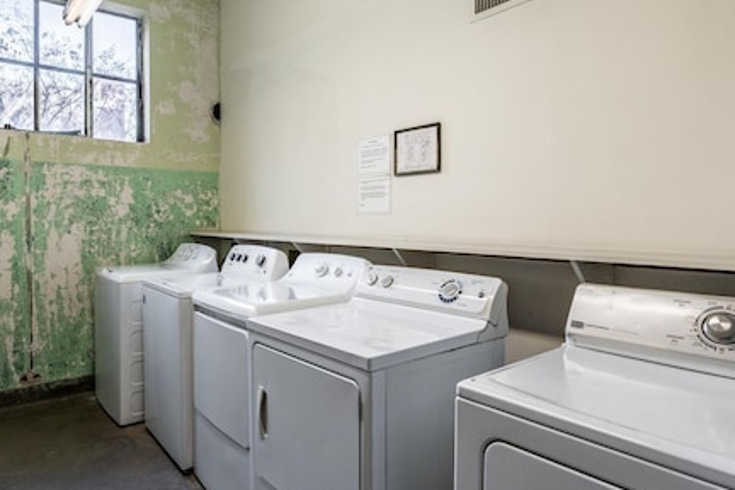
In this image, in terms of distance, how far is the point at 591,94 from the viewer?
1738 mm

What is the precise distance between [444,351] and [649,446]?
28.0 inches

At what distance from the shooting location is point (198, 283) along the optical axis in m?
2.60

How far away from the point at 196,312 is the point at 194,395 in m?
0.41

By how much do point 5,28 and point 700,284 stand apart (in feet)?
13.2

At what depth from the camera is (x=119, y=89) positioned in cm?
342

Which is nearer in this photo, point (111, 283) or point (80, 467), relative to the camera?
point (80, 467)

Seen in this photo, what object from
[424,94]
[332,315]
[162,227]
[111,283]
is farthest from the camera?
[162,227]

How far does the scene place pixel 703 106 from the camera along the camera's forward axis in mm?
1508

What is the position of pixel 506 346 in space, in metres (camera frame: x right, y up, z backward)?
(0.53, -0.39, -1.95)

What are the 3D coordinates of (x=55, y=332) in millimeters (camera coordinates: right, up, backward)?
(-2160, -602, -3128)

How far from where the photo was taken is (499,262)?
203 centimetres

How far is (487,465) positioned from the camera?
1.05 m

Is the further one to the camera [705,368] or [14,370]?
[14,370]

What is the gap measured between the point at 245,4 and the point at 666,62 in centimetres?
295

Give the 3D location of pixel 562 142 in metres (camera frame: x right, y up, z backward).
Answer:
(0.71, 0.38, -1.82)

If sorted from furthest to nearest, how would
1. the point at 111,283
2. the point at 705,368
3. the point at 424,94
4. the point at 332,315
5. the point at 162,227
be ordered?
1. the point at 162,227
2. the point at 111,283
3. the point at 424,94
4. the point at 332,315
5. the point at 705,368

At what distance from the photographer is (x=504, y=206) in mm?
1997

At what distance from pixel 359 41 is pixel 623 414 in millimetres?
2221

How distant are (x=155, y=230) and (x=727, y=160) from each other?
3363 mm

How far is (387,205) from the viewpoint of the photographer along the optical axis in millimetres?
2466

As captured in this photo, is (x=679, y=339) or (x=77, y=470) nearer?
(x=679, y=339)

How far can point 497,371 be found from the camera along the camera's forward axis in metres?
1.19
